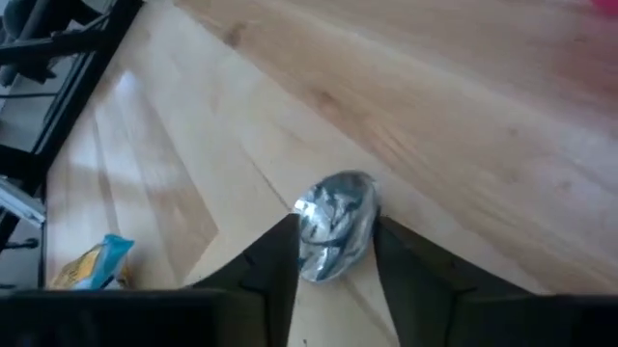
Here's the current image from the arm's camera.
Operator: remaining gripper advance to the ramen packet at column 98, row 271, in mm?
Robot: It's 65 millimeters.
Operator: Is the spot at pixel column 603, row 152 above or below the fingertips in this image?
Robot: The spot at pixel column 603, row 152 appears above the fingertips in the image.
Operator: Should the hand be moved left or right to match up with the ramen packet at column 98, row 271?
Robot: From what I can see, left.
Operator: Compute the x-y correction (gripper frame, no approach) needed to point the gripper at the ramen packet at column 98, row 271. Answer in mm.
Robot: It's 144 millimeters to the left and 70 millimeters down in the gripper's frame.
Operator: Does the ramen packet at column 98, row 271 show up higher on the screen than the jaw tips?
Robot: No.
